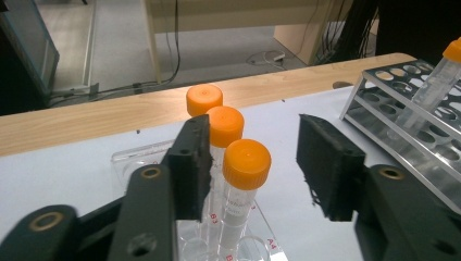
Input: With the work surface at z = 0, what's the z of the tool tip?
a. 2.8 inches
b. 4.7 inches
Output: b
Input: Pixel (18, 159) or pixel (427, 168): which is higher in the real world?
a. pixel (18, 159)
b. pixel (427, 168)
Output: b
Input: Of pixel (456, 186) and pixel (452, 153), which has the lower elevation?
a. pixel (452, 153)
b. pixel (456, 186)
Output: b
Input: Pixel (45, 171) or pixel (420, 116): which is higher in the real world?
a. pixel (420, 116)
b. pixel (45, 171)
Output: a
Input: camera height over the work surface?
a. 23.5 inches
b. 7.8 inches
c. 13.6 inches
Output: b
